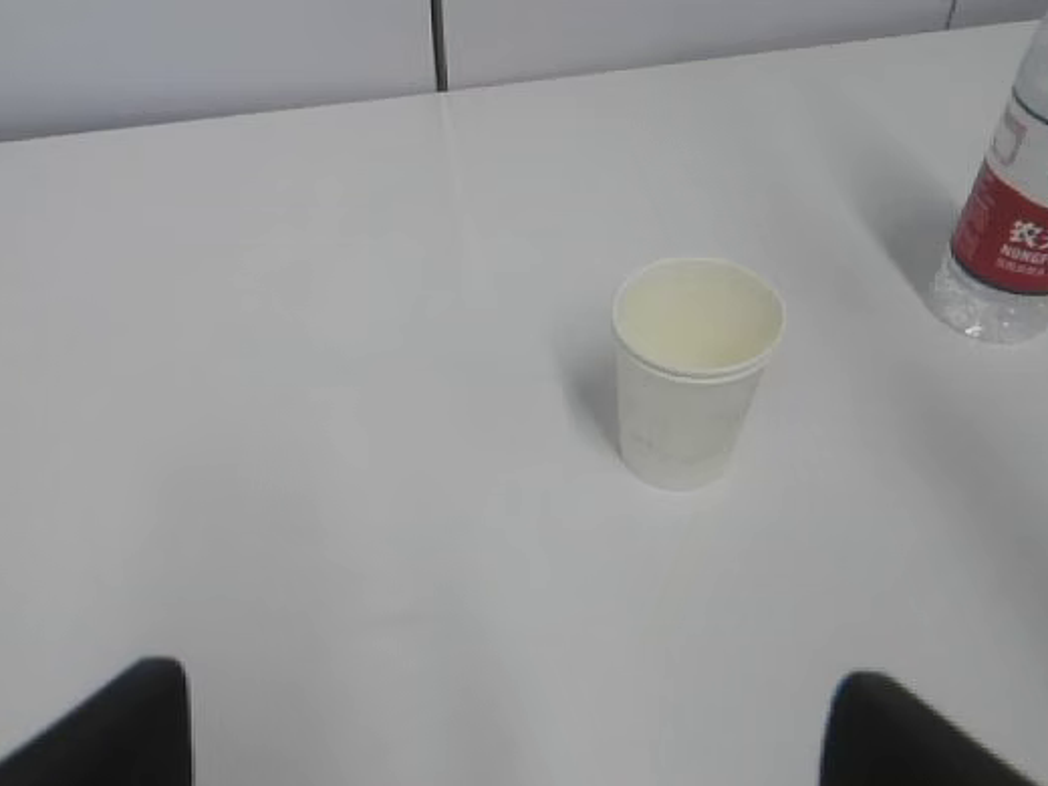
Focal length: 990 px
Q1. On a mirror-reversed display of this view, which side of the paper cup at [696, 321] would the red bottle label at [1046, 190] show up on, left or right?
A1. left

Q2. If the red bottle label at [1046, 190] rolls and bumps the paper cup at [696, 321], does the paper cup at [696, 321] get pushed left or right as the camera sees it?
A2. left

